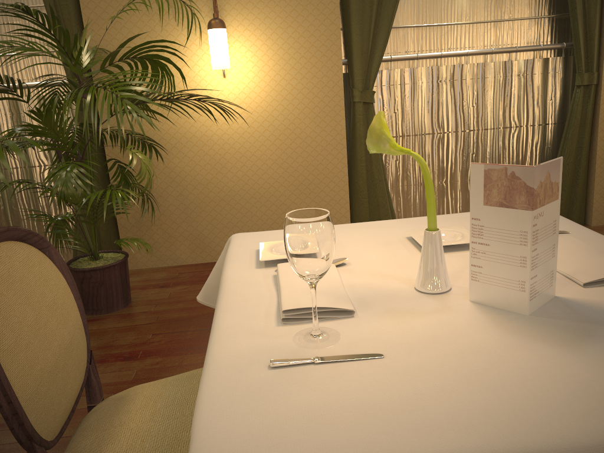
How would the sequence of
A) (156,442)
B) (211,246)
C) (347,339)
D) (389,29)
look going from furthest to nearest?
1. (211,246)
2. (389,29)
3. (156,442)
4. (347,339)

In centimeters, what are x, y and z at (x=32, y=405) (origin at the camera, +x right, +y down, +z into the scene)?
(-51, 34, 99)

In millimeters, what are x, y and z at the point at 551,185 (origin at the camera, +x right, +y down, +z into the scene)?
(448, -74, 939)

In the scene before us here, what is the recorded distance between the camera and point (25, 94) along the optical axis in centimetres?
363

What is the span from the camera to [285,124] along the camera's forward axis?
11.8ft

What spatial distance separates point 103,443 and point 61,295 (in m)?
0.35

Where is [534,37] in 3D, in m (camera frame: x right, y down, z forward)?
(1.69, -1.38, 3.81)

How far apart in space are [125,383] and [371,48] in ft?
8.52

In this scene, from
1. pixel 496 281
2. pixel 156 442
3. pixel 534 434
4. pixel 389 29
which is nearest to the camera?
pixel 534 434

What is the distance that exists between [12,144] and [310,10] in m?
2.03

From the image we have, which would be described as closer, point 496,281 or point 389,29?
point 496,281

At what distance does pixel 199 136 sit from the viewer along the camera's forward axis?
3570 millimetres

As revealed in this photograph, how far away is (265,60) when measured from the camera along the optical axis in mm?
3479

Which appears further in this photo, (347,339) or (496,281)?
(496,281)

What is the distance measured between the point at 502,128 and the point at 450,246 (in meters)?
2.89

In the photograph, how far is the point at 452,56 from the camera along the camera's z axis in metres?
3.74

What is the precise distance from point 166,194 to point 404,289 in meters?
2.82

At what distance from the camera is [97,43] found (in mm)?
3372

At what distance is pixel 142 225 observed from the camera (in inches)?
145

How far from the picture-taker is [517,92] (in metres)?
3.85

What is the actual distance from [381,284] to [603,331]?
1.42ft

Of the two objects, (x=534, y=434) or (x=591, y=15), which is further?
(x=591, y=15)

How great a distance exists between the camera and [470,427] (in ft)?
2.18
